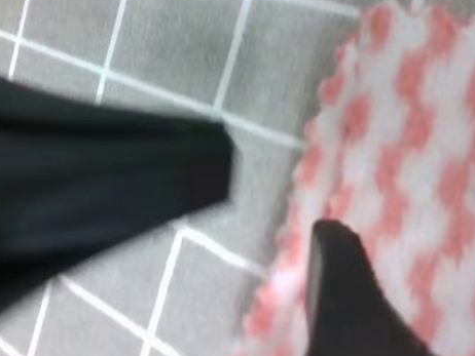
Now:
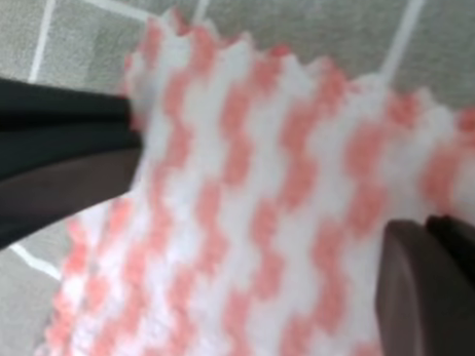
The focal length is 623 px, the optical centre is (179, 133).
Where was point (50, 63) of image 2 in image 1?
[245, 63]
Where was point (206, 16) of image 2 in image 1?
[424, 6]
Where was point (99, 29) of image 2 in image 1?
[301, 27]
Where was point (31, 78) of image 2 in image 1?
[223, 81]
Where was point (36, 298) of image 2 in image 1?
[233, 294]
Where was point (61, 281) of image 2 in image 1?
[265, 275]
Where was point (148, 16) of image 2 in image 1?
[357, 11]
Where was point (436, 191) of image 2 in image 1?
out of view
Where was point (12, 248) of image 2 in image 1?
[204, 245]
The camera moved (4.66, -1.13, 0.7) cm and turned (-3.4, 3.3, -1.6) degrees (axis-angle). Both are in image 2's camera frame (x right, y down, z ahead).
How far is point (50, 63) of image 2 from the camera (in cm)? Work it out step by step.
Same point in image 1: (245, 63)
Lens distortion: small
Without the rotation = (245, 63) rotated by (3.4, -3.3, 1.6) degrees = (212, 27)
Disparity in x = 212 - 50 = 162 px
Pixels from centre = 212 - 179 = 33 px
Depth = (focal length * move right - pixels from centre * move ahead) / disparity = (623 * 4.66 - 33 * 0.7) / 162 = (2903.18 - 23.1) / 162 = 2880.08 / 162 = 17.8 cm
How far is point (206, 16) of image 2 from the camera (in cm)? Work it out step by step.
Same point in image 1: (424, 6)
Lens distortion: small
Without the rotation = (424, 6) rotated by (3.4, -3.3, 1.6) degrees = (390, -24)
Disparity in x = 390 - 206 = 184 px
Pixels from centre = 390 - 179 = 211 px
Depth = (focal length * move right - pixels from centre * move ahead) / disparity = (623 * 4.66 - 211 * 0.7) / 184 = (2903.18 - 147.7) / 184 = 2755.48 / 184 = 15.0 cm
